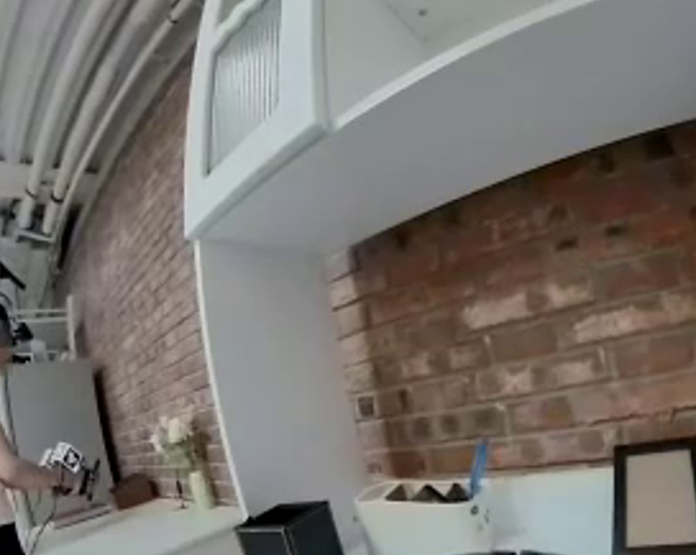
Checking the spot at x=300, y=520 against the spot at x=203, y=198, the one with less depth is the spot at x=300, y=520.
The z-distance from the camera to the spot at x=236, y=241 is 63.2 cm.
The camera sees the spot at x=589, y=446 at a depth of 43.4 cm.
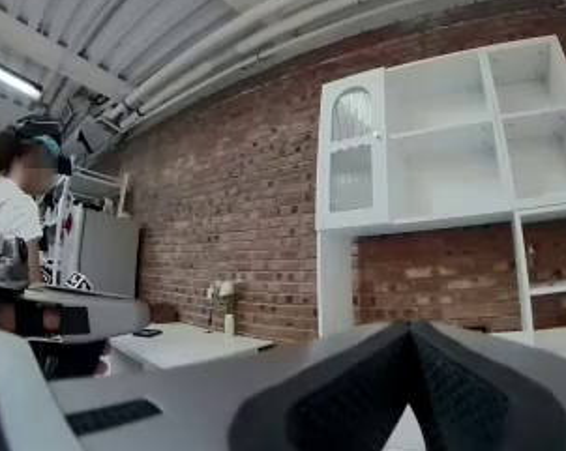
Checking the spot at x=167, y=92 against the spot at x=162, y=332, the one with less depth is the spot at x=162, y=332.
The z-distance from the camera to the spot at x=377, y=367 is 8.6 cm.
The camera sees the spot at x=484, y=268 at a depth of 90.5 cm.
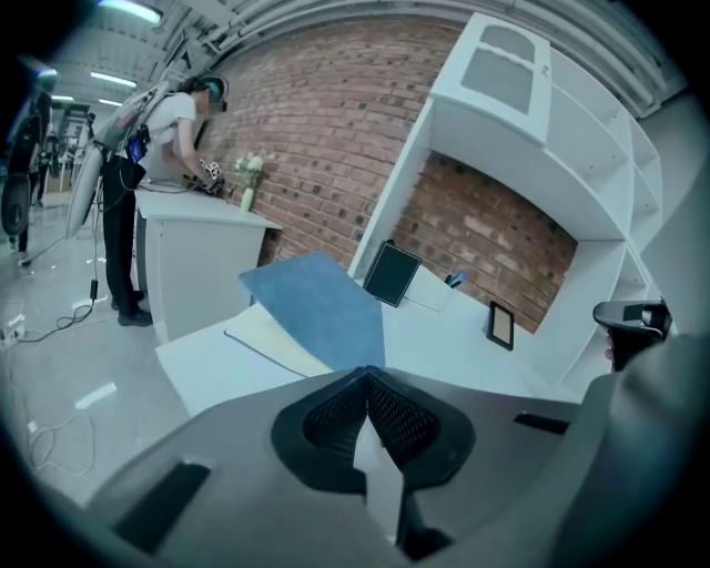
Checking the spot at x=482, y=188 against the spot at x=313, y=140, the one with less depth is the spot at x=482, y=188.
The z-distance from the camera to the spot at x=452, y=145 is 40.4 cm.
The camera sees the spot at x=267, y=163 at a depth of 75.7 cm.
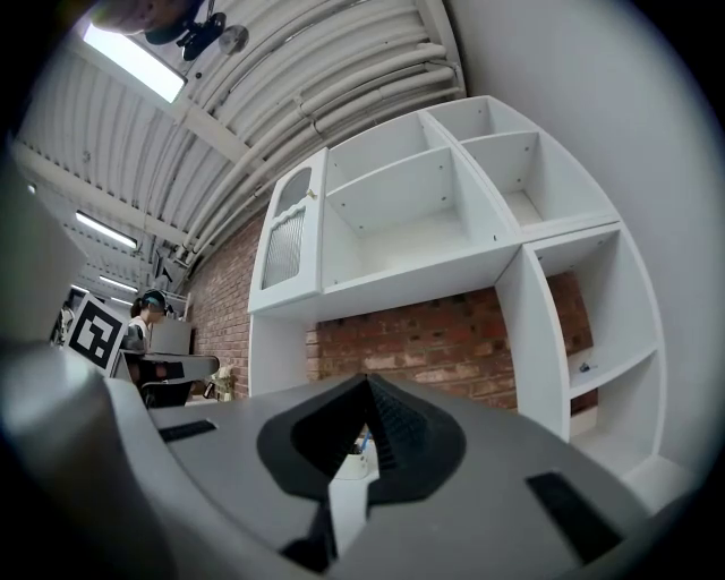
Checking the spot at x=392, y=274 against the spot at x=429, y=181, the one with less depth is the spot at x=392, y=274.
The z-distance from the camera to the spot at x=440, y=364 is 48.8 cm.
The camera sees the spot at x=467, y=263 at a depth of 28.6 cm.
